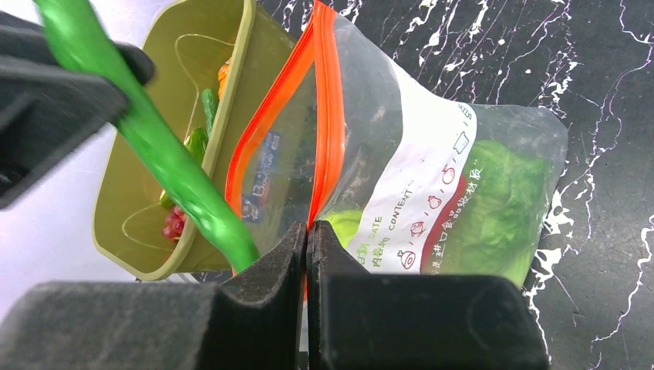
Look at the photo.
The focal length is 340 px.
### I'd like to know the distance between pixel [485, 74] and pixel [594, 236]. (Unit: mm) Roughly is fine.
193 millimeters

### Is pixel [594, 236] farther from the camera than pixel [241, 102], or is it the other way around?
pixel [241, 102]

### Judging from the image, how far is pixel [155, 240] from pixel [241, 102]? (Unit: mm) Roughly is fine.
288 millimeters

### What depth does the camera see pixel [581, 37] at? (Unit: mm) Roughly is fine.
316 millimeters

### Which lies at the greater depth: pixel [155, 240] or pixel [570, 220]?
pixel [155, 240]

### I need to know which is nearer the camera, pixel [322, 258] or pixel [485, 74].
pixel [322, 258]

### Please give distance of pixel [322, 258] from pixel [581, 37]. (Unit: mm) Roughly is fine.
366 millimeters

